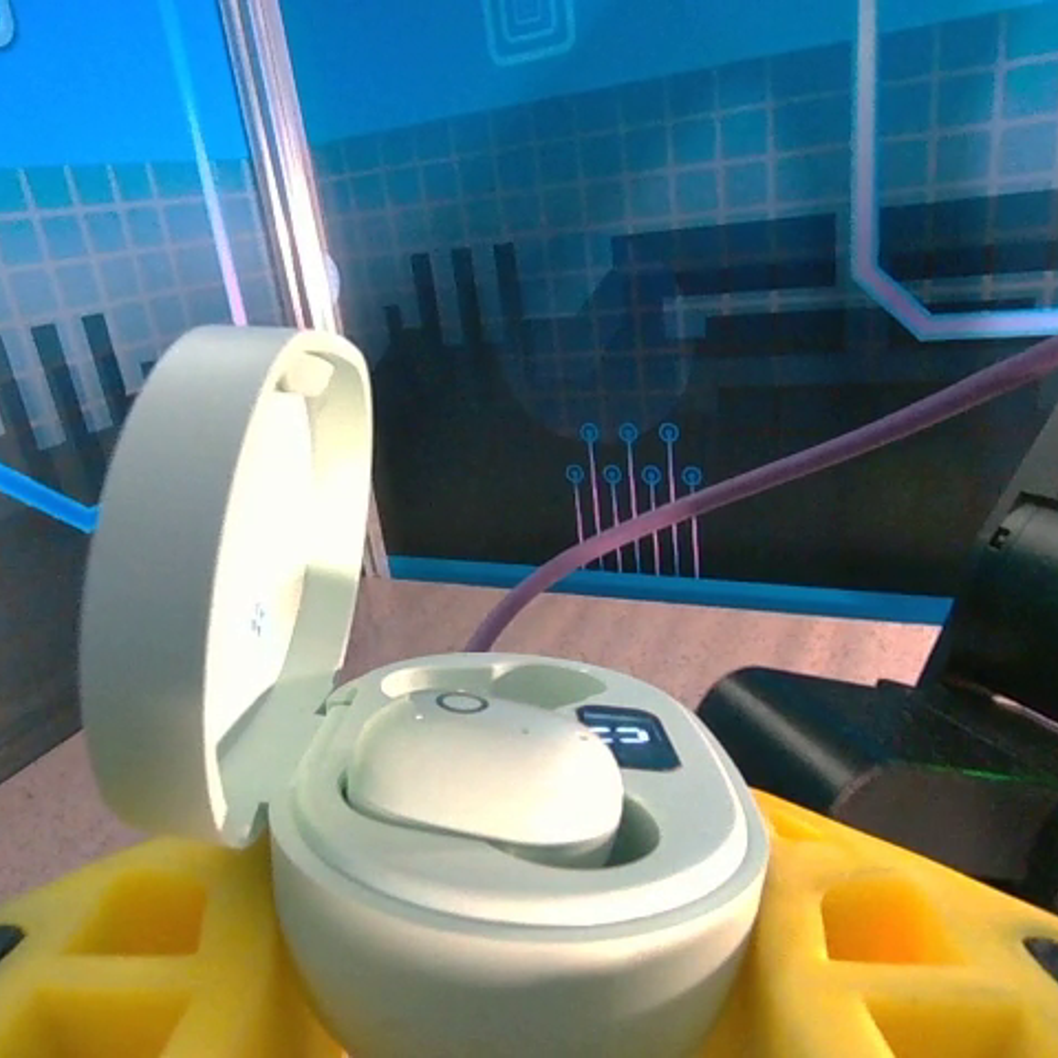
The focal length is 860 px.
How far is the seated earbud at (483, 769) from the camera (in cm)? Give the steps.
True span ≈ 2.1 cm
Endpoints: (360, 737), (622, 806)
Apparent span = sqrt((622 - 360)^2 + (806 - 737)^2) = 271 px
Depth = focal length * true span / apparent span = 860 * 2.1 / 271 = 6.7 cm
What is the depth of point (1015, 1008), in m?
0.054
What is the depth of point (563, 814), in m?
0.060
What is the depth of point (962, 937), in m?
0.060
